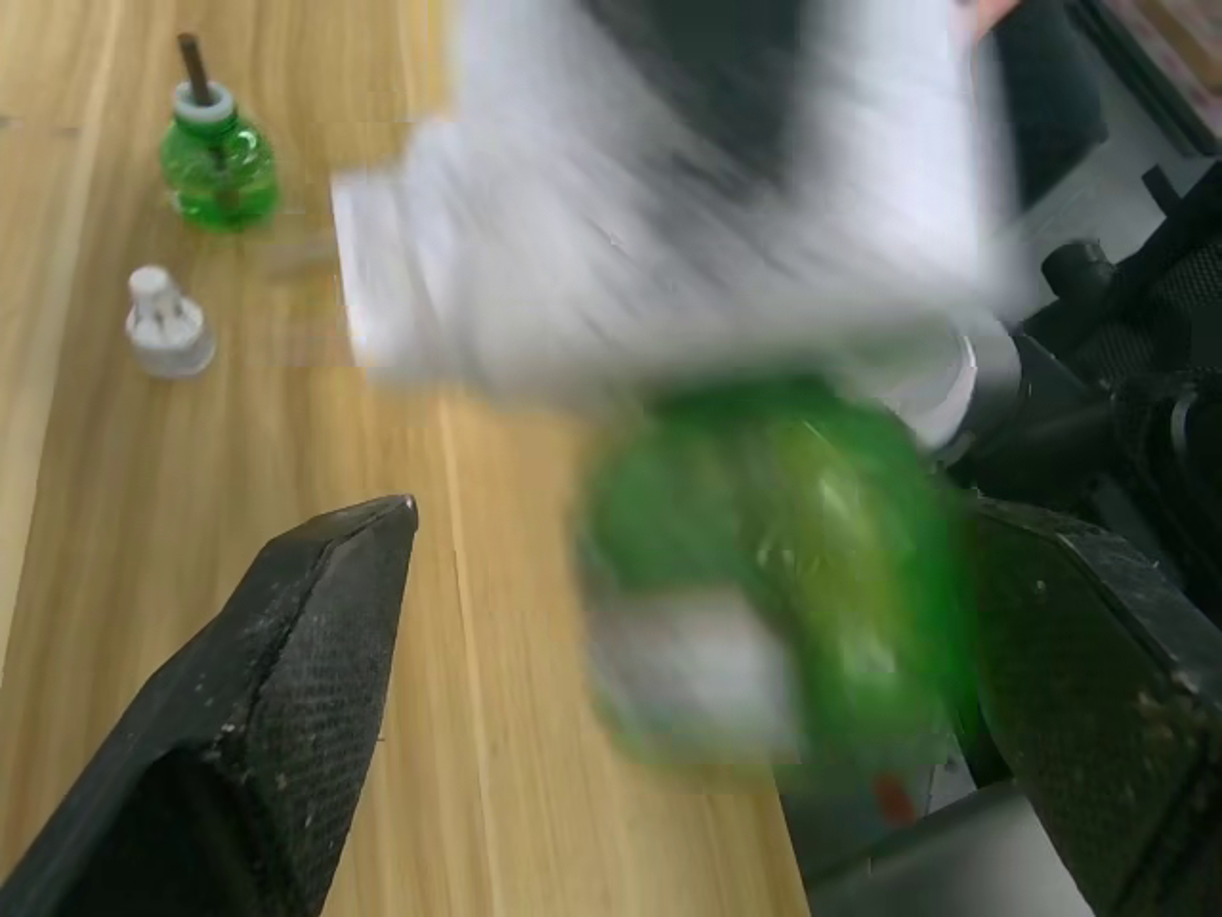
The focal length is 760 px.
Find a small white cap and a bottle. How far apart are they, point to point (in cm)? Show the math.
Small white cap: at (168, 323), depth ≈ 27.4 cm
Bottle: at (783, 574), depth ≈ 8.2 cm
Offset across the image ≈ 19.0 cm
Depth offset = 27.4 - 8.2 = 19.2 cm
Straight-line distance = sqrt(offset across the image^2 + depth offset^2) = sqrt(19.0^2 + 19.2^2) = 27.0 cm
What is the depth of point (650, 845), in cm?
24.4
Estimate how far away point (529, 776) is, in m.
0.245
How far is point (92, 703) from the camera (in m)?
0.227
